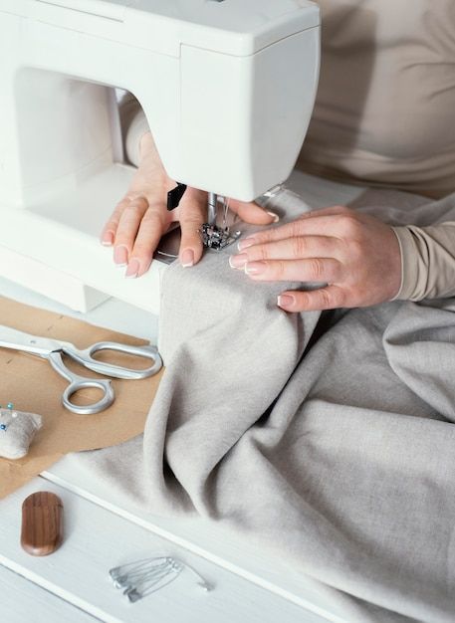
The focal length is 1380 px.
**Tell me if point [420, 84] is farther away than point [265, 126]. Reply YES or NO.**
YES

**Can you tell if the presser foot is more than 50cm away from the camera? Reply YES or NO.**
YES

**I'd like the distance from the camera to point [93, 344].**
119.3cm

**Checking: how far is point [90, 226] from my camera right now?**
121.5cm

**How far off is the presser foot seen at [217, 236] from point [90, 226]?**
12.5cm

